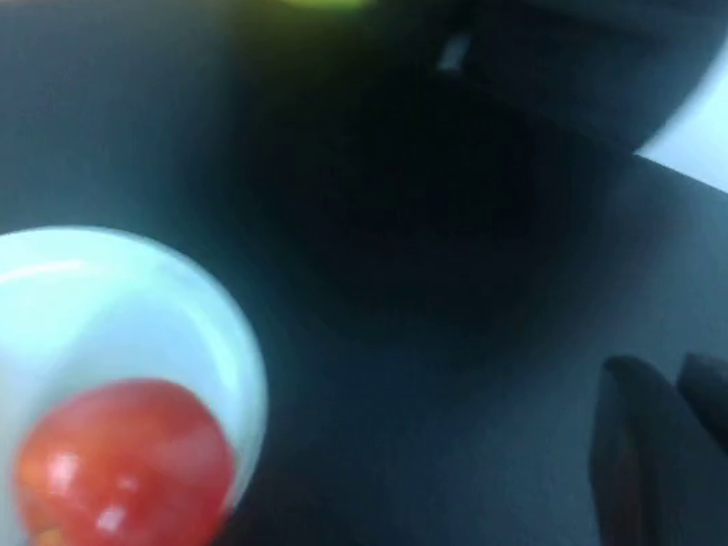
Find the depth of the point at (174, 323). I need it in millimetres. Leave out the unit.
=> 414
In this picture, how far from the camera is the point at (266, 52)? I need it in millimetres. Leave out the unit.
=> 560
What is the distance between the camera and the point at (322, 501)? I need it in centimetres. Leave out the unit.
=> 37.8
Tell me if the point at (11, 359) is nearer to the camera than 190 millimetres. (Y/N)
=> N
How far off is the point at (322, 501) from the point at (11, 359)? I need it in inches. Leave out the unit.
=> 6.3
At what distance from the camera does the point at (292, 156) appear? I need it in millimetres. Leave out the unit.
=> 505
